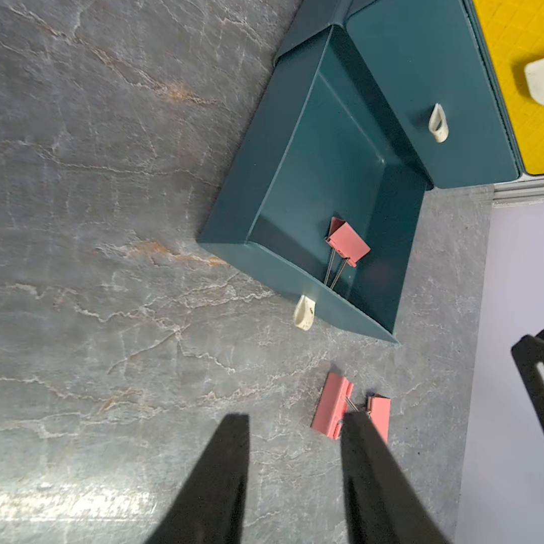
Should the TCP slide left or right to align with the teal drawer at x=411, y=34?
Right.
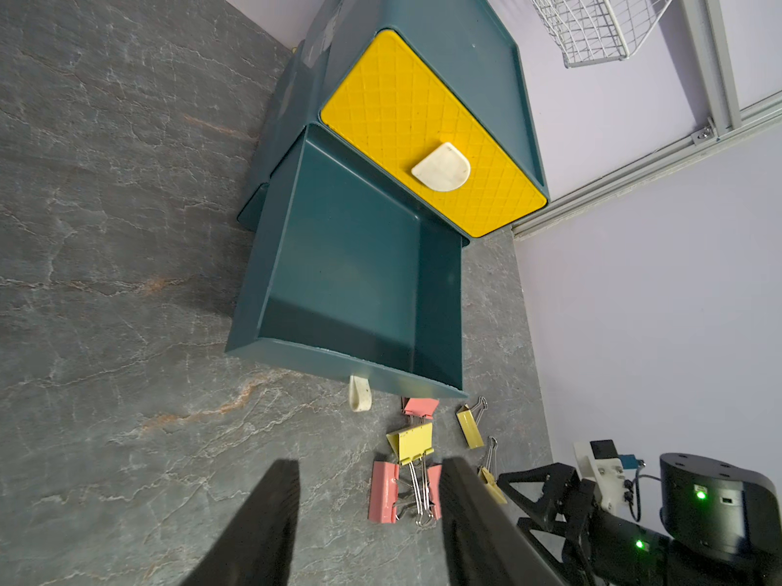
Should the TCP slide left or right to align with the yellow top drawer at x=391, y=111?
Right.
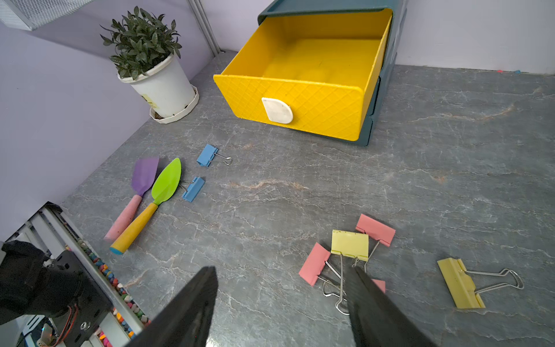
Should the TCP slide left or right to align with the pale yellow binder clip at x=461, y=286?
Right.
